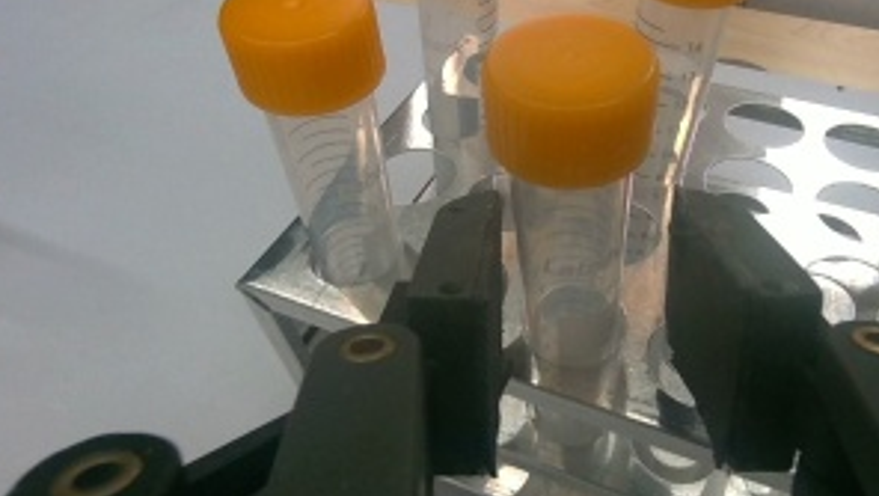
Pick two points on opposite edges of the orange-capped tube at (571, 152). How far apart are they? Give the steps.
Actual span ≈ 4.9 cm
Edge pixels: (571, 16), (571, 366)
Span in the image = 366 − 16 = 350 px
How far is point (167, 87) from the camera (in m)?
0.302
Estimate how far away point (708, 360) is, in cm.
8.6
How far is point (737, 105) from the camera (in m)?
0.160
